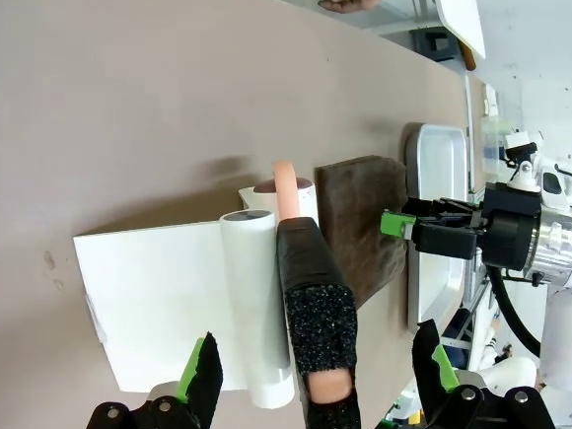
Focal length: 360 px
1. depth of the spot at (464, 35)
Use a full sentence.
From the look of it, the spot at (464, 35) is 0.84 meters from the camera.
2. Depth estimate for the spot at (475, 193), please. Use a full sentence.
Looking through the camera, the spot at (475, 193) is about 1.65 meters away.
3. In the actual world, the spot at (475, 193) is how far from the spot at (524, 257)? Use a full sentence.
The estimated distance from the spot at (524, 257) to the spot at (475, 193) is 1.53 meters.
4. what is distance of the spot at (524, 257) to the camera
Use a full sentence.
Looking through the camera, the spot at (524, 257) is about 0.31 meters away.
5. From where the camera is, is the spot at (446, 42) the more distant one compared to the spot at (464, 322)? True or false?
true
